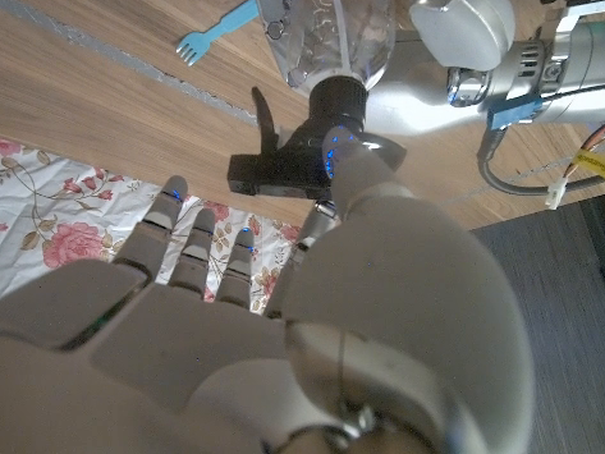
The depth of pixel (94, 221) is 453 mm.
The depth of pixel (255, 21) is 282 mm.
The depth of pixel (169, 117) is 383 mm.
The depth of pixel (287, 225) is 742 mm.
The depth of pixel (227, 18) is 274 mm.
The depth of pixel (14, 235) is 378 mm.
